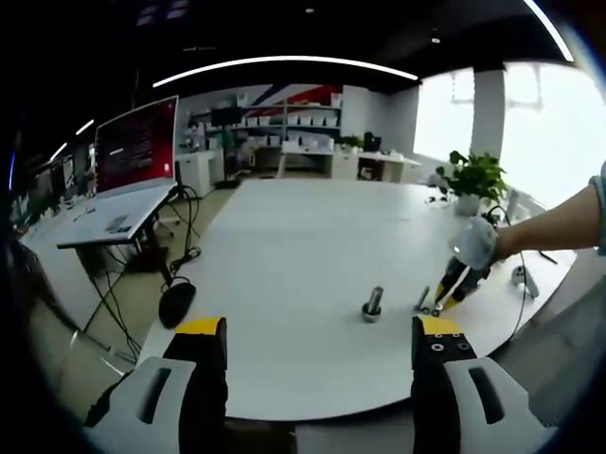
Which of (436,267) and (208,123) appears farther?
(208,123)

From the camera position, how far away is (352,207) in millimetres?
818

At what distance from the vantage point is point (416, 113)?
362.0cm

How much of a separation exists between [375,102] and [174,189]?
5986 mm

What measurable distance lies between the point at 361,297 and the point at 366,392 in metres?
0.199

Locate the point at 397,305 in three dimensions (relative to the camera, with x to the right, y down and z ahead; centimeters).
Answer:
(16.3, 15.0, 35.7)

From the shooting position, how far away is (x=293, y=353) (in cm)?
26.6

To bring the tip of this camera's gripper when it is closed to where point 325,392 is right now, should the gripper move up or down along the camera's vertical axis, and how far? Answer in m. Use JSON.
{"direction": "down", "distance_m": 0.172}

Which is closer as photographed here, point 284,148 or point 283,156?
point 284,148

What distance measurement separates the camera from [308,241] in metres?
0.565

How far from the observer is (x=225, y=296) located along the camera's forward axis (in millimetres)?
359

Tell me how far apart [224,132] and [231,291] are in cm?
398.3

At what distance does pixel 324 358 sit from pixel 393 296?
0.200m

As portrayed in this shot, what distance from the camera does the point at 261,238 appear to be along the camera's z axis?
0.566 meters

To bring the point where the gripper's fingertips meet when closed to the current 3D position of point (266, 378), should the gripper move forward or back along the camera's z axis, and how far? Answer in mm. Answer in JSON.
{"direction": "forward", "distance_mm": 98}

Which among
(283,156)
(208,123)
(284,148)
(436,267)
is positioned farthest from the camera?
(208,123)

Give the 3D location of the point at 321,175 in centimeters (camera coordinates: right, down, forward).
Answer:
(13.1, -119.4, 423.9)

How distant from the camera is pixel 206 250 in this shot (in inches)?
19.47

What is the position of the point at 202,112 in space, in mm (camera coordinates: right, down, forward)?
(-3264, -3418, 4358)

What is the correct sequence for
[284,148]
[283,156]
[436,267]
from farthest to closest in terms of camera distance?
[283,156] → [284,148] → [436,267]

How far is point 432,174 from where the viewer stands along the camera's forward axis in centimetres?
335.7

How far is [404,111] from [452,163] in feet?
14.743

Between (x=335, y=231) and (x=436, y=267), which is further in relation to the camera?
(x=335, y=231)

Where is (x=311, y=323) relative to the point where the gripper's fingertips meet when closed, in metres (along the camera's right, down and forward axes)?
(-0.005, 0.110, 0.198)

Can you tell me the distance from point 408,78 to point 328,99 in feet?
7.610

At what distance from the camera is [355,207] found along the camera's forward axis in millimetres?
819

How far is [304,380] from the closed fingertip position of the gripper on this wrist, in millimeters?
191
